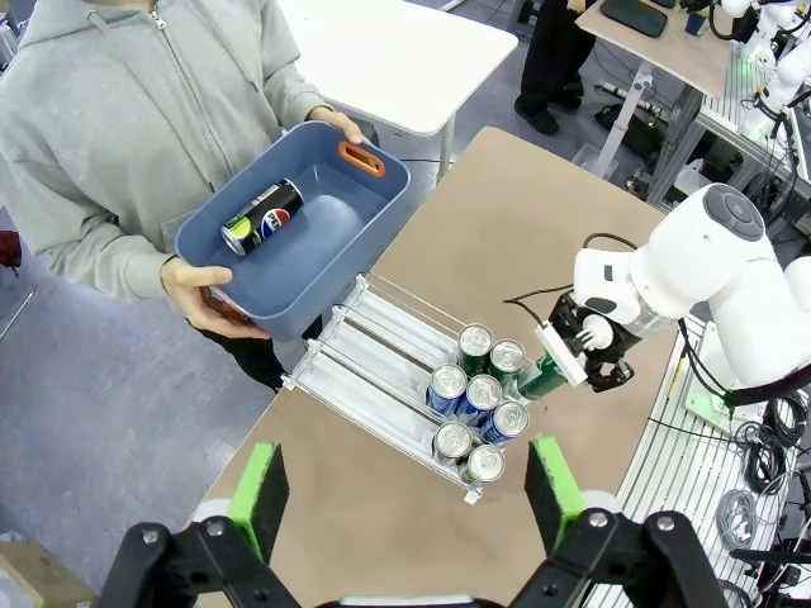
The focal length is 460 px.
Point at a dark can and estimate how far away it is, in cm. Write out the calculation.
Location: (474, 338)
Endpoints: (459, 349), (490, 351)
Size in pixels = sqrt((490 - 459)**2 + (351 - 349)**2) = 31 px
Actual size ~ 4.5 cm
Depth = focal length * actual size / size in pixels = 460 * 4.5 / 31 = 66.8 cm
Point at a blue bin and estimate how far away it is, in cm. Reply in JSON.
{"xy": [294, 275], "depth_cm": 60.7}
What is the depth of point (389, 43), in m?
1.21
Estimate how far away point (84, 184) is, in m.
0.45
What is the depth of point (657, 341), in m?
0.81
